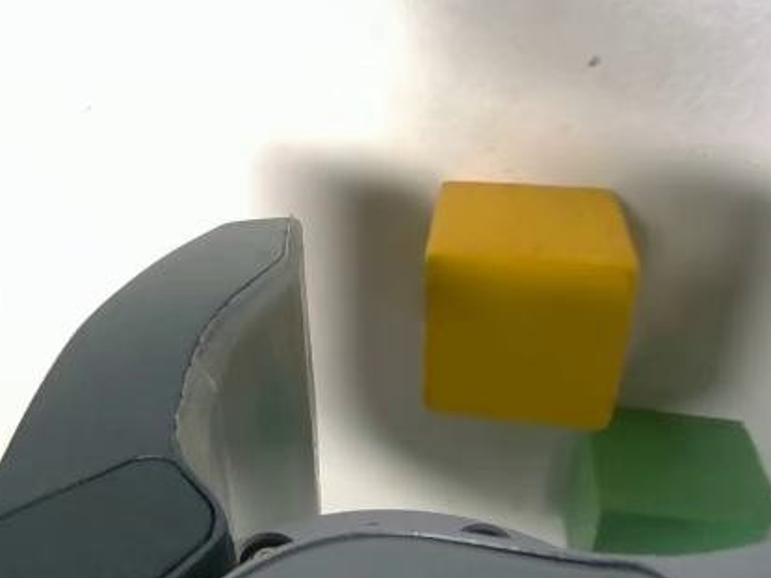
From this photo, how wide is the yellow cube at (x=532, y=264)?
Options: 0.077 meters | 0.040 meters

0.040 meters

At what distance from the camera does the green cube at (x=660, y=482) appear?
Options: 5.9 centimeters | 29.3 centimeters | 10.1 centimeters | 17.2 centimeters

17.2 centimeters

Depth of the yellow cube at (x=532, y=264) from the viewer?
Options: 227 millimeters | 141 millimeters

141 millimeters

